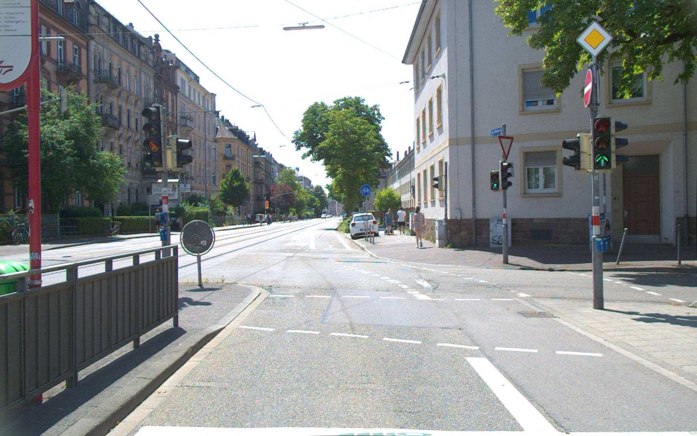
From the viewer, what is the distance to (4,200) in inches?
1478

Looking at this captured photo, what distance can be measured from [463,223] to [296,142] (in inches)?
1565

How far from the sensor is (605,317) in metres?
8.92

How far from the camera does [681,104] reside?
20048mm

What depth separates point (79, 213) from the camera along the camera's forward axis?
45.4 meters

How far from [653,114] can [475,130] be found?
20.4 ft

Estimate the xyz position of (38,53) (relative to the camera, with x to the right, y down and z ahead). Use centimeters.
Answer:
(-232, -113, 431)

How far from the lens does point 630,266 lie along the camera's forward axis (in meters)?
15.9

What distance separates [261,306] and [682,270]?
37.6ft

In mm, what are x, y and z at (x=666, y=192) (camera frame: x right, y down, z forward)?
(10988, -737, 20628)

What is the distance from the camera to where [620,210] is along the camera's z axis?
70.2 ft

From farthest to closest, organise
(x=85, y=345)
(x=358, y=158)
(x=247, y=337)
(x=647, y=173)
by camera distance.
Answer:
(x=358, y=158), (x=647, y=173), (x=247, y=337), (x=85, y=345)

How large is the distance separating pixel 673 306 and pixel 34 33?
9703 millimetres

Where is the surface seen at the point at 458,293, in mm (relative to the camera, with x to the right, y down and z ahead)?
(2129, 1524, 11947)

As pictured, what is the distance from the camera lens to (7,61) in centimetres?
432

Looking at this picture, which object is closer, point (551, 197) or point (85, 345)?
point (85, 345)

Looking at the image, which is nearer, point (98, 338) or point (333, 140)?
point (98, 338)

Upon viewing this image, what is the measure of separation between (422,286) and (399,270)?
3.08 m

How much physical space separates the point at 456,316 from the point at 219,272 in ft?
26.1

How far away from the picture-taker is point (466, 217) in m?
23.1

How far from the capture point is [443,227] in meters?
23.8

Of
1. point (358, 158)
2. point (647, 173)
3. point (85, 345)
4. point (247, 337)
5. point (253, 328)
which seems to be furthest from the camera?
point (358, 158)

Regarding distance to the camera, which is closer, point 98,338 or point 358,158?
point 98,338
